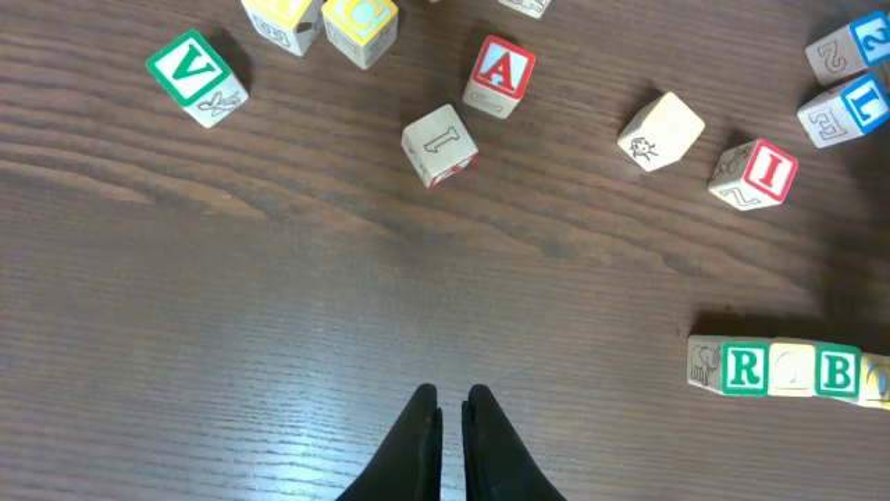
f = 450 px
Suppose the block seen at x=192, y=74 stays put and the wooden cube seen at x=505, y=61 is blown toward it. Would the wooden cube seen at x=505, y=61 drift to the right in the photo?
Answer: no
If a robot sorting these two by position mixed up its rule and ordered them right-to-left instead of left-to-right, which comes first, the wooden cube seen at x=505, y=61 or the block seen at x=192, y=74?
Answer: the wooden cube
